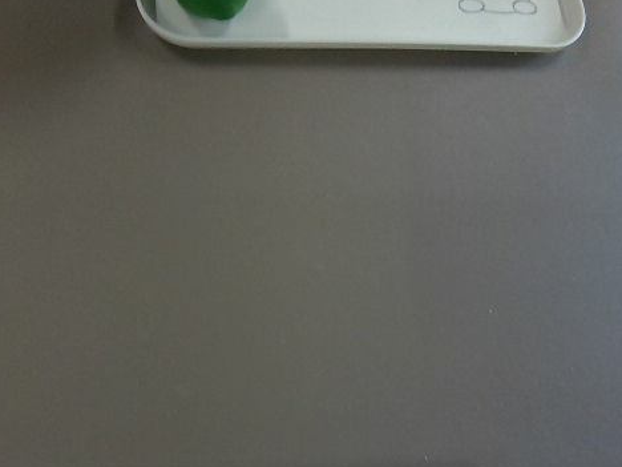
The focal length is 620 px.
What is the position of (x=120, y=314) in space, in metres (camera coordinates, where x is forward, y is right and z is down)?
(0.328, -0.101, 0.043)

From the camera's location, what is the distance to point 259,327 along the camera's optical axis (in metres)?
0.339

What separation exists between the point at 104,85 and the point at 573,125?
0.304m

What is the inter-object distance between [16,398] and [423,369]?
0.703 ft

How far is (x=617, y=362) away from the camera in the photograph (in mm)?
371

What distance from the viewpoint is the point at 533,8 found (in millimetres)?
442

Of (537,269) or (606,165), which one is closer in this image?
(537,269)

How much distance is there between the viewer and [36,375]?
311 millimetres

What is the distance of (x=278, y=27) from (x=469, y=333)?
22.5cm

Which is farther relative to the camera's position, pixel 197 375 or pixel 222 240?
pixel 222 240

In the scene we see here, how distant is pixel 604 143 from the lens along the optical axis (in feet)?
1.374

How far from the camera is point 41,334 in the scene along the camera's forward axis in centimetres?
31.7

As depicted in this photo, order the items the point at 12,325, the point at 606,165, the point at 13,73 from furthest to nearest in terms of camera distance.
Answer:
1. the point at 606,165
2. the point at 13,73
3. the point at 12,325

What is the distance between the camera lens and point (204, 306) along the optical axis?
1.105 ft

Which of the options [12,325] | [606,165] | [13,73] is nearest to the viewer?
[12,325]

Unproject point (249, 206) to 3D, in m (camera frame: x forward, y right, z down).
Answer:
(0.359, -0.036, -0.015)

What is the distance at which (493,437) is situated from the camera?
1.125 feet

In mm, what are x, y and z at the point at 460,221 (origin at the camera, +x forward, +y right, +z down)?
(381, 92, -7)

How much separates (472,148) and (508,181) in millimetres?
31

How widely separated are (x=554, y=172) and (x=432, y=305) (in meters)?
0.128

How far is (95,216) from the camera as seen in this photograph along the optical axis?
1.120 ft

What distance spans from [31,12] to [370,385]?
11.71 inches

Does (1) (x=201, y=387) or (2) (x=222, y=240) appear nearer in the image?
(1) (x=201, y=387)
